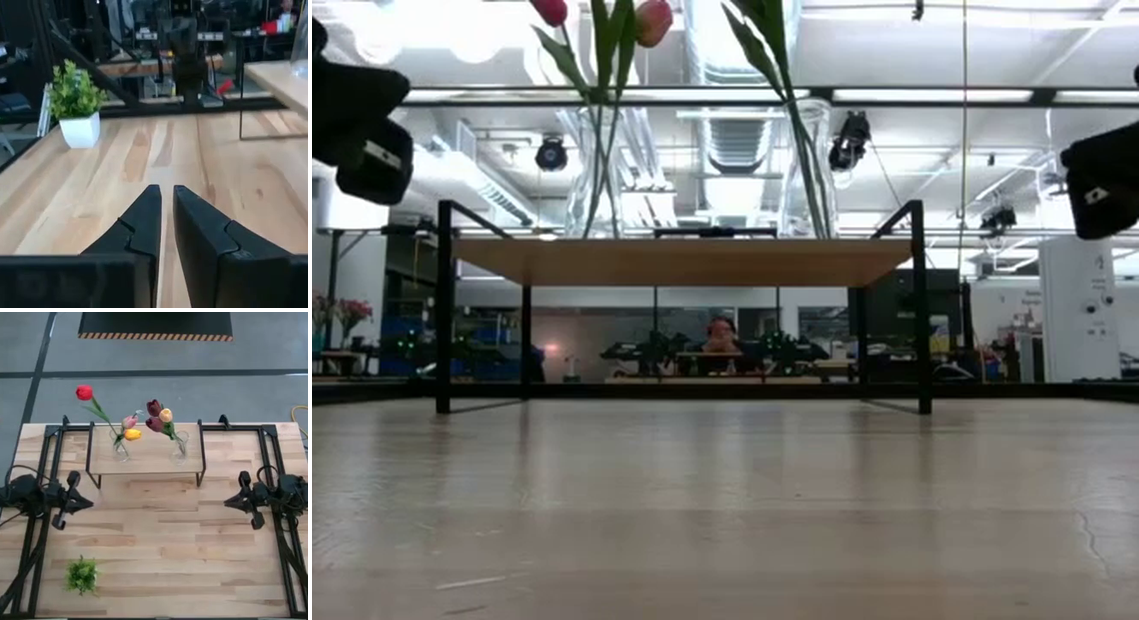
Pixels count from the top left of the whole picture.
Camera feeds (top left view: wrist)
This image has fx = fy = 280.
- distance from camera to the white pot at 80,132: 56.7 cm
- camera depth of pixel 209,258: 6.6 cm
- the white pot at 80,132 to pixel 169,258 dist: 34.6 cm
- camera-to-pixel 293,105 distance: 30.0 cm
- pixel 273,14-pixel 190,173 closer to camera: pixel 190,173
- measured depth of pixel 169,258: 31.1 cm
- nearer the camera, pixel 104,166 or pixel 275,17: pixel 104,166
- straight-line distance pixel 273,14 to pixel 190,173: 418.8 cm
